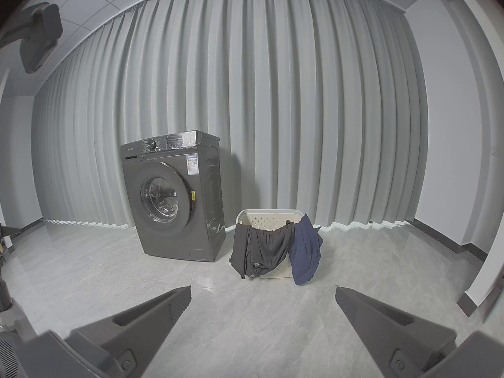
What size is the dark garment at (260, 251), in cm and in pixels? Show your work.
Actual span ≈ 29.7 cm
Endpoints: (232, 251), (288, 251)
Span in pixels = 288 - 232 = 56 px
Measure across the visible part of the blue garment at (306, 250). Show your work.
Actual span ≈ 15.5 cm
Endpoints: (289, 248), (320, 252)
Span in pixels = √((320 - 289)² + (252 - 248)²) = 31 px
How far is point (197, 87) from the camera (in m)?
1.068
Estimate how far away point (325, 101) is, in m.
1.145
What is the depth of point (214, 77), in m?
1.036
